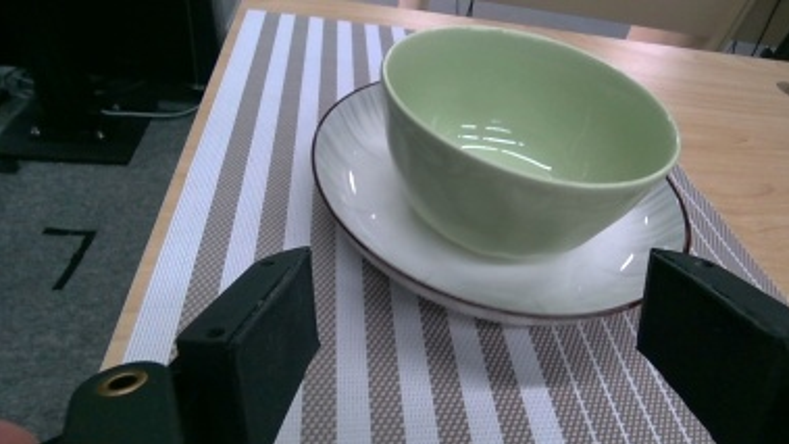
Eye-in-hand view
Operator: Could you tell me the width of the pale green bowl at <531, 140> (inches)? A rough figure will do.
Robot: 4 in
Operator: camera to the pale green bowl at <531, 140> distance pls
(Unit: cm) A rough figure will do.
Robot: 24 cm
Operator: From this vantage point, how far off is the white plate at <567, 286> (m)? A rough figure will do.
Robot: 0.20 m
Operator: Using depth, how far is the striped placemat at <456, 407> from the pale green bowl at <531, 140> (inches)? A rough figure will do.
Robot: 6 in
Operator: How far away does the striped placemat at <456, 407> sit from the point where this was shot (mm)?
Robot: 161 mm
